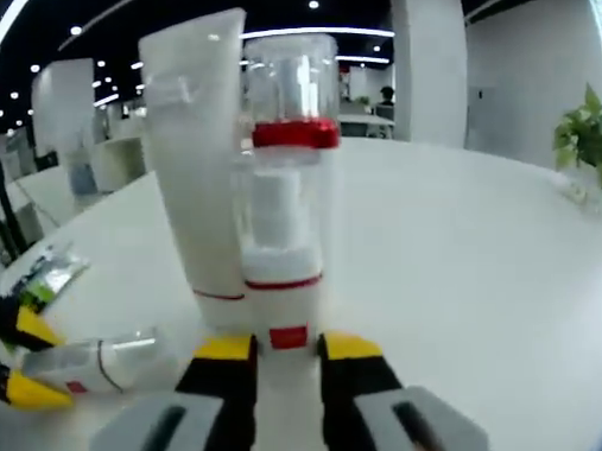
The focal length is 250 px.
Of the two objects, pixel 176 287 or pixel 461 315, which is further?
pixel 176 287

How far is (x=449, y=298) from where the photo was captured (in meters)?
0.172

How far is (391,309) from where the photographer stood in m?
0.170

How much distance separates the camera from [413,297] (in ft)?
0.584

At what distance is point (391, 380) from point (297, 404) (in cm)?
6.6

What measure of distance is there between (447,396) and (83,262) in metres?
0.371

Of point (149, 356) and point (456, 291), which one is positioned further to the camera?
point (456, 291)

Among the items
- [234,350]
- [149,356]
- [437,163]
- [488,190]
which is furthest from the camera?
[437,163]

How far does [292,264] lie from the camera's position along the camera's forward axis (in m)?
0.081

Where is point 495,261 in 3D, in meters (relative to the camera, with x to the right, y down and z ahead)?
(0.212, 0.039, 0.207)

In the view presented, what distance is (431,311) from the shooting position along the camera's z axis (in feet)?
0.533

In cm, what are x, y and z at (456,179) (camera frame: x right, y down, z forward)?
(33.8, -9.8, 45.6)

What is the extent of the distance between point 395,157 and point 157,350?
0.667 meters

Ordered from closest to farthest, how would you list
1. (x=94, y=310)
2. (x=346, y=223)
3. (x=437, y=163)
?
(x=94, y=310) < (x=346, y=223) < (x=437, y=163)

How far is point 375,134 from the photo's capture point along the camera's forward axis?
207.5 centimetres

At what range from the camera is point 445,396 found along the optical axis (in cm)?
10.0

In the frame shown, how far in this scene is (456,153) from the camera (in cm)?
74.2

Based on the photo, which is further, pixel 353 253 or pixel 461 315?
pixel 353 253

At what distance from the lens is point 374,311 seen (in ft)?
0.556

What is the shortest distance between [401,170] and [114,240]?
546mm

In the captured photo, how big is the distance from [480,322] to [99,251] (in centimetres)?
41.1

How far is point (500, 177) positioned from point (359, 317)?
63.5cm

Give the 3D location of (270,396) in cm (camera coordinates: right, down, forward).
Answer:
(-1.6, 9.5, 11.3)
